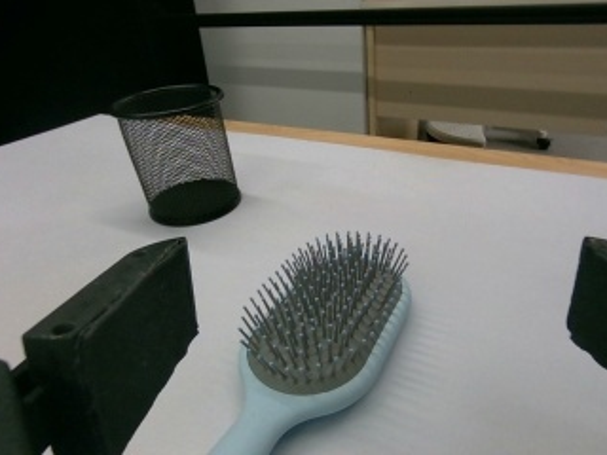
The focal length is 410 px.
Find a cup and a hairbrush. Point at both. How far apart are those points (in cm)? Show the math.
Cup: at (167, 116), depth ~ 30.1 cm
Hairbrush: at (323, 319), depth ~ 21.3 cm
Difference in the image plane ~ 17.5 cm
Depth difference = 30.1 - 21.3 = 8.8 cm
Straight-line distance = sqrt(difference in the image plane**2 + depth difference**2) = sqrt(17.5**2 + 8.8**2) = 19.6 cm
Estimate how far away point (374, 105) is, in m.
1.580
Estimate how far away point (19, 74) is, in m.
1.052
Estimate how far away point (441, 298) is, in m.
0.257
